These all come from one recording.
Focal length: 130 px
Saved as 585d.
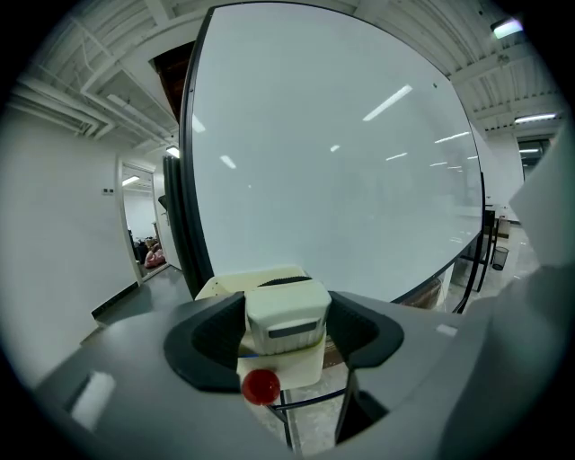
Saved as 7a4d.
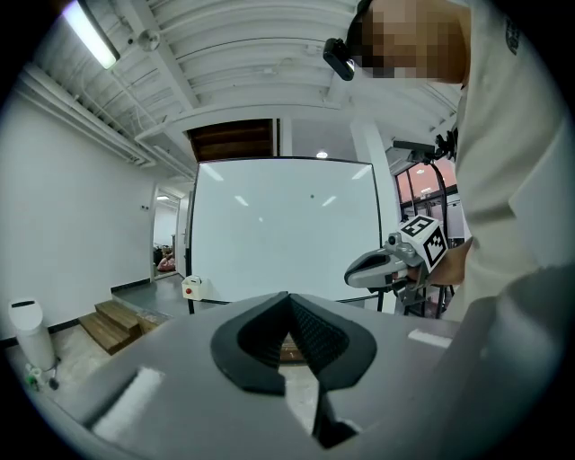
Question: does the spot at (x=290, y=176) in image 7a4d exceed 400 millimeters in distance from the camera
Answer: yes

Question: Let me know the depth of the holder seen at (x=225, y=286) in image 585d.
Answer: roughly 158 millimeters

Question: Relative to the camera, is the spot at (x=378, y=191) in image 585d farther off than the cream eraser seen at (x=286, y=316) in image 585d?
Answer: yes

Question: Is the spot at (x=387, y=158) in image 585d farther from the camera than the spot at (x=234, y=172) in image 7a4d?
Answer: no

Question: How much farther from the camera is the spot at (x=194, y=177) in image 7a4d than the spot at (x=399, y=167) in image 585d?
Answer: 2525 millimeters

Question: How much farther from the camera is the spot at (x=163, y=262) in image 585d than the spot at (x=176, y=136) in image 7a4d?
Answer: 965 millimeters

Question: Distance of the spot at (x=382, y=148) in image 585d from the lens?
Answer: roughly 180 millimeters

